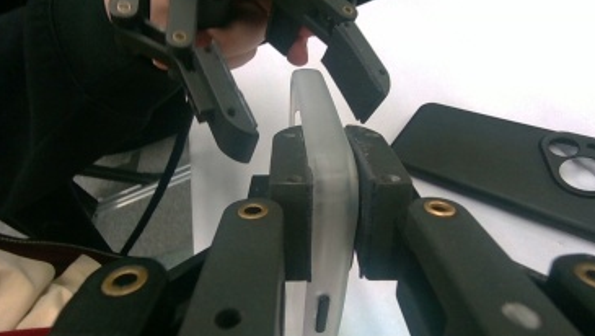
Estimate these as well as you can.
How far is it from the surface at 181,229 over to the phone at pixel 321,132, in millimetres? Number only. 1161
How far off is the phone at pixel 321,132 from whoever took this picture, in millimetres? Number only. 101
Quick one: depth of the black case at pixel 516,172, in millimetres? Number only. 245
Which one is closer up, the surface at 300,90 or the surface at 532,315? surface at 532,315
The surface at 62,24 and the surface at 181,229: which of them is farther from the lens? surface at 181,229
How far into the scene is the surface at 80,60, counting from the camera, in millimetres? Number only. 222
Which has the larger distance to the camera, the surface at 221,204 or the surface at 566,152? surface at 221,204
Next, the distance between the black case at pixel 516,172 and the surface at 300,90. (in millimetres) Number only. 184
